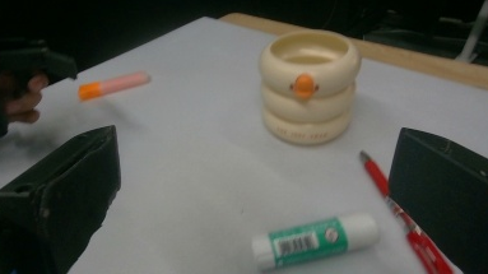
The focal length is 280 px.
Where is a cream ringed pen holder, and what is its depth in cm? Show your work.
Position in the image: (308, 49)
Opposite edges: (309, 29), (309, 143)
Span in the image = 143 - 29 = 114 px
Real span ≈ 12.9 cm
Distance = focal length * real span / span in the image = 280 * 12.9 / 114 = 31.7 cm
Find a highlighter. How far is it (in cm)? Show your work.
Position in the image: (94, 89)
Opposite edges: (78, 93), (148, 76)
Span in the image = sqrt((148 - 78)^2 + (93 - 76)^2) = 72 px
Real span ≈ 11.6 cm
Distance = focal length * real span / span in the image = 280 * 11.6 / 72 = 45.1 cm
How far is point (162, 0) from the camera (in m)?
1.090
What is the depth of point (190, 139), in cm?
34.8
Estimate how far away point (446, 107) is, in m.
0.327
